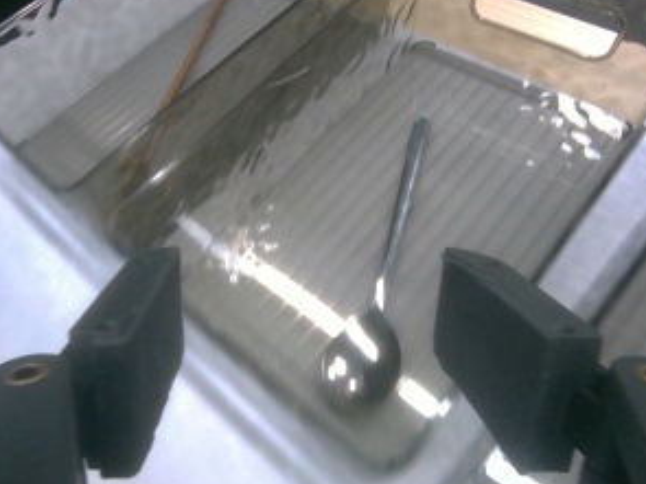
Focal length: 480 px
(1) How much larger is the depth of the spot at pixel (590,84) than that of the spot at pixel (526,382)?
Solution: 9.0 inches
(2) I wonder if the spot at pixel (493,329) is further away from the camera than the spot at pixel (268,312).
Solution: no
(3) Distance between the spot at pixel (268,312) and the spot at pixel (546,44) please
Solution: 9.1 inches
(4) What's the depth to the spot at pixel (397,209)?
Solution: 11.1 inches
